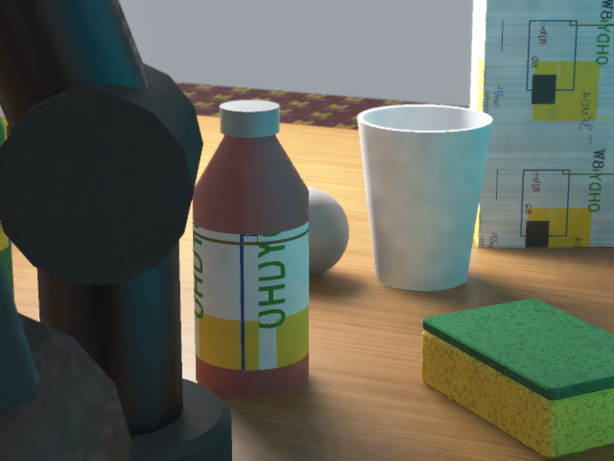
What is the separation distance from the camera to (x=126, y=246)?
0.590 metres

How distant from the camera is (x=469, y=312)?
2.558ft

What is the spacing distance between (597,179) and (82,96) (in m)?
0.515

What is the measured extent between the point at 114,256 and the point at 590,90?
0.488m

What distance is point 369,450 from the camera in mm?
698

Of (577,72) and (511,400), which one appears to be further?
(577,72)

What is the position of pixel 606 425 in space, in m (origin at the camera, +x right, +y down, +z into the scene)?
(0.140, 0.091, 0.698)

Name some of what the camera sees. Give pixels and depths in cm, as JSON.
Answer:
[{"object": "cup", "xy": [423, 191], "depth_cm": 90.3}, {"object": "bottle", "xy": [250, 260], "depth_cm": 74.1}]

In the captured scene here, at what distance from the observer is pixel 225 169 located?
741 mm

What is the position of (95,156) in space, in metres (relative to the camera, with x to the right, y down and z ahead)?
(-0.082, -0.029, 0.580)

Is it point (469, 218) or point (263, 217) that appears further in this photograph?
point (469, 218)

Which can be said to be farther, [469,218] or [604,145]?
[604,145]

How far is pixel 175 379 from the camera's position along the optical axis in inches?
25.18

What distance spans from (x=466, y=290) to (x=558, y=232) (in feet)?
0.384

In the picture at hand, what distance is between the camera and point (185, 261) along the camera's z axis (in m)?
0.987

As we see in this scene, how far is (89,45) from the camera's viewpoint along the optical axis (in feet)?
1.923

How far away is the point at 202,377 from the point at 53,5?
25.8cm

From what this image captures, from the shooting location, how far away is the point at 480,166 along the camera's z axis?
91.6 centimetres
